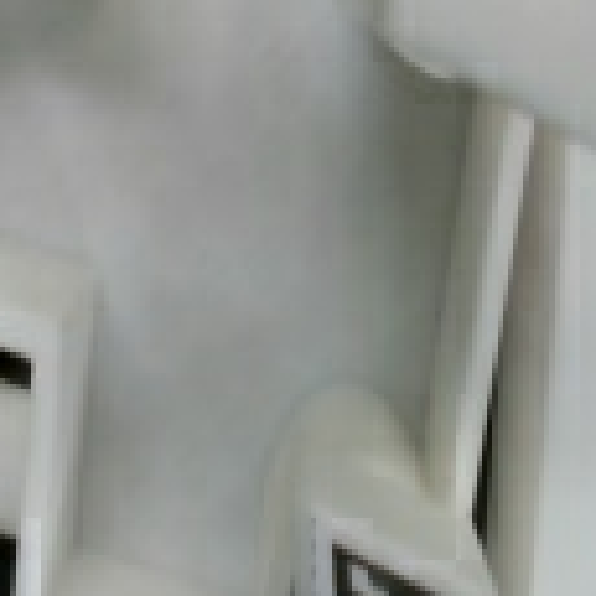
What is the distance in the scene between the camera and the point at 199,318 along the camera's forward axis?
15.5 centimetres

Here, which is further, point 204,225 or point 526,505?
point 204,225

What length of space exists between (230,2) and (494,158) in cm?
5.1

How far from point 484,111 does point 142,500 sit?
0.251ft

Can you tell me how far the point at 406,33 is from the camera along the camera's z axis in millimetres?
62

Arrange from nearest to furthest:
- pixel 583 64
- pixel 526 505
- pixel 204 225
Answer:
pixel 583 64 → pixel 526 505 → pixel 204 225

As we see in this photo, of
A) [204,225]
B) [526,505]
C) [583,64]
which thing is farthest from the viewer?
[204,225]

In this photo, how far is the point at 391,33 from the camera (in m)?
0.06

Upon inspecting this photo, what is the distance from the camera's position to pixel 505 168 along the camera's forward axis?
12.2 cm

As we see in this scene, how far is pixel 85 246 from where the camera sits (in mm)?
153

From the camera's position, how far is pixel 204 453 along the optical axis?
158mm

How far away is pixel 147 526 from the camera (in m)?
0.16

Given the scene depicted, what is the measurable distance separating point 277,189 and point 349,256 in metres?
0.01

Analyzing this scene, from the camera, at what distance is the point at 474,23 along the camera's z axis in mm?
61

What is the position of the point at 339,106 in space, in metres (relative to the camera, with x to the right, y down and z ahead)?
(0.008, -0.020, 0.151)

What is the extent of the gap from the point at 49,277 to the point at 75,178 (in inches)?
0.56

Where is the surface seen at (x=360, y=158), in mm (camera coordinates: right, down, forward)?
(12, -15, 152)

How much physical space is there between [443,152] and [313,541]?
60mm

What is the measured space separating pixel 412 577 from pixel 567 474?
35 mm

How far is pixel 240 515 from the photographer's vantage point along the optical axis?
6.23 inches

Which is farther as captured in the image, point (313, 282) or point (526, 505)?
point (313, 282)

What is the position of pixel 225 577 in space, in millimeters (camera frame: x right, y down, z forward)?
(-14, 31, 158)

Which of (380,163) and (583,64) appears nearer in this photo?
(583,64)
